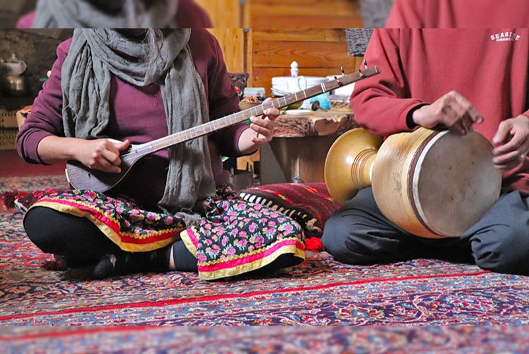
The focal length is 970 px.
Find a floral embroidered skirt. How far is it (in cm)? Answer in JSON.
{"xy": [208, 239], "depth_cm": 247.4}
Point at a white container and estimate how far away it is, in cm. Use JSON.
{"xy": [295, 85], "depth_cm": 382.8}
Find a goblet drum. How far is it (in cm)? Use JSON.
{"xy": [417, 178], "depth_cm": 239.6}
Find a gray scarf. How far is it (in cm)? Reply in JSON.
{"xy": [142, 73], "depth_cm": 248.4}
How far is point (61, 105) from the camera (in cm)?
253.5
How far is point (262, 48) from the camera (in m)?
4.89
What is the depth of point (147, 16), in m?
1.16
